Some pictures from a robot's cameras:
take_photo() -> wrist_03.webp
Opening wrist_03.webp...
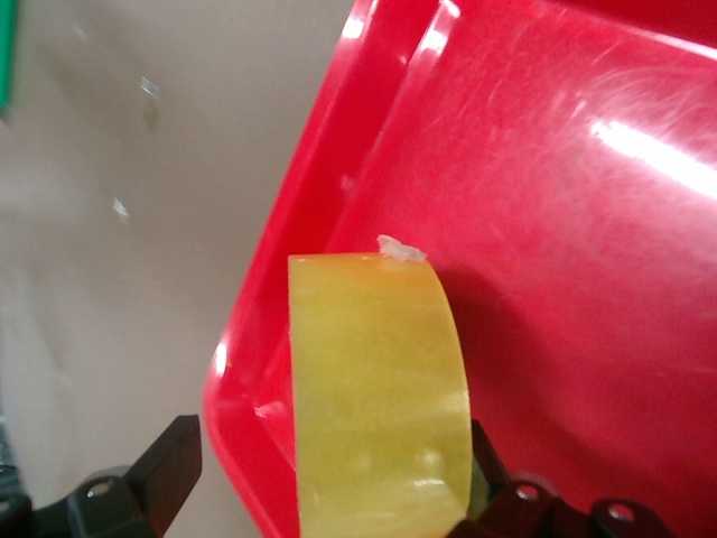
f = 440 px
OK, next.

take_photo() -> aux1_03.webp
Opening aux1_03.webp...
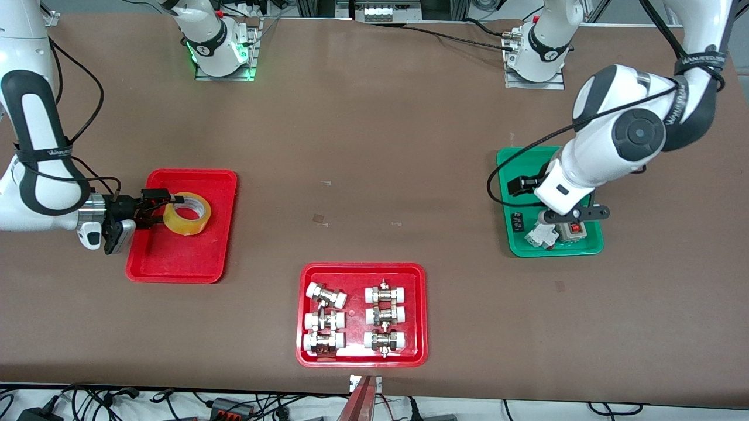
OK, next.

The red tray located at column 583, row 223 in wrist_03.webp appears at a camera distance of 164 mm.
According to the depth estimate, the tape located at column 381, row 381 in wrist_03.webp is 121 mm from the camera.
